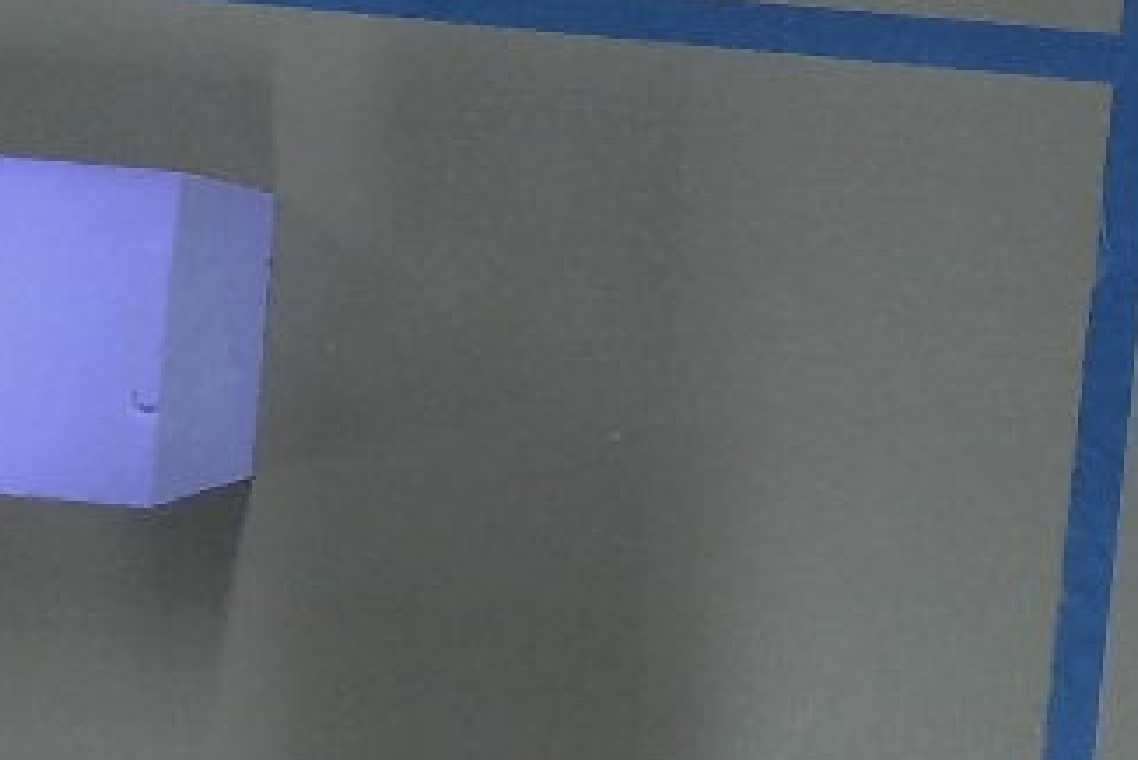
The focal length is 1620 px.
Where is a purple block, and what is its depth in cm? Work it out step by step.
Location: (54, 320)
Edges: (37, 494), (67, 162)
Span in the image = sqrt((67 - 37)^2 + (494 - 162)^2) = 333 px
Actual span ≈ 5.9 cm
Distance from the camera = focal length * actual span / span in the image = 1620 * 5.9 / 333 = 28.7 cm
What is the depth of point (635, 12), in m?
0.340
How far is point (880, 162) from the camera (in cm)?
33.3
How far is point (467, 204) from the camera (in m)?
0.342
